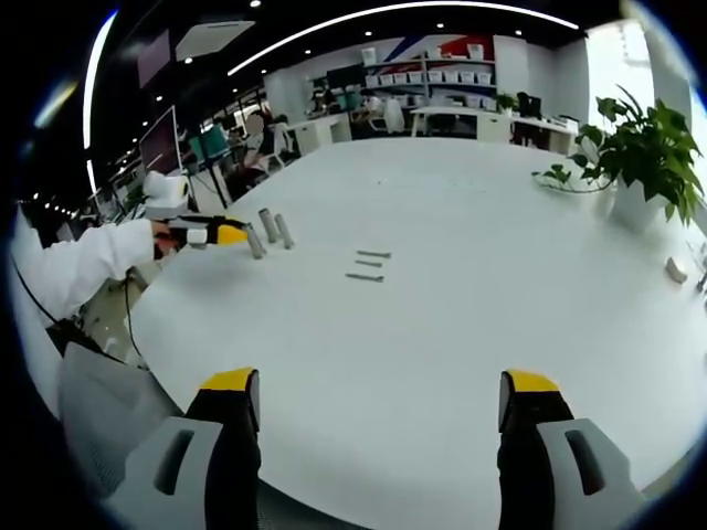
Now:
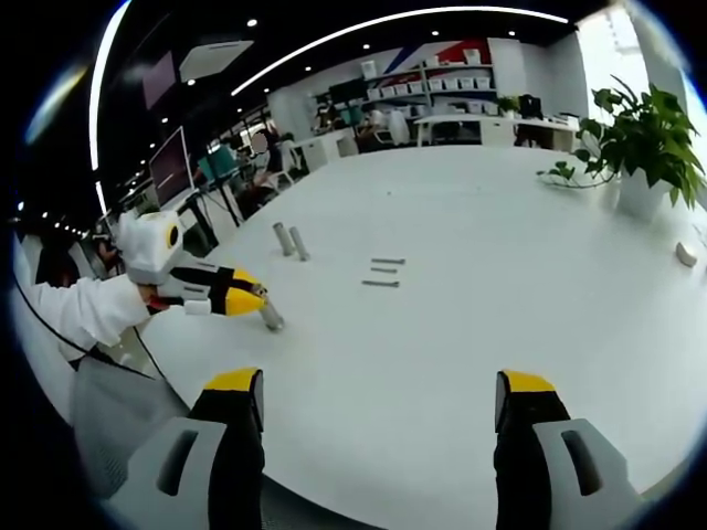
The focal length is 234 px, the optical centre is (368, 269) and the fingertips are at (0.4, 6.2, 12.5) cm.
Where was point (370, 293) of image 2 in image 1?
[355, 286]
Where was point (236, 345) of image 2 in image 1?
[222, 335]
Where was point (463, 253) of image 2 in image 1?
[452, 250]
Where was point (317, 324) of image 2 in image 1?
[301, 315]
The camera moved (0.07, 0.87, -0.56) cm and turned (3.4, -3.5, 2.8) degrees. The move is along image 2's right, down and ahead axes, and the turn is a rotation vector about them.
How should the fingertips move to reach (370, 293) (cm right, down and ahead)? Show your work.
Match in image 1: (355, 286)
Lens distortion: small
With the camera's turn undone = (355, 286) rotated by (-3.4, 3.5, -2.8) degrees = (370, 300)
Parallax in y = 300 − 293 = 7 px, too small to triangulate
Depth ≈ 30.3 cm
Right of the camera = (x − centre x) × depth / focal length = (370 − 368) × 30.3 / 234 = 0.3 cm
Down from the camera = (y − centre y) × depth / focal length = (293 − 269) × 30.3 / 234 = 3.1 cm
From the fingertips = (right, down, depth) − fingertips = (0.3, 3.1, 30.3) − (0.4, 6.2, 12.5) = (-0.1, -3.1, 17.8) cm
Between the fingers? no
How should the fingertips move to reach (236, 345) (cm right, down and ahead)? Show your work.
Match in image 1: (222, 335)
Lens distortion: too large to triangulate
Depth ≈ 27.8 cm
Right of the camera ≈ -18.5 cm
Down from the camera ≈ 10.6 cm
From the fingertips = (right, down, depth) − fingertips = (-18.5, 10.6, 27.8) − (0.4, 6.2, 12.5) = (-18.9, 4.4, 15.3) cm
Between the fingers? no
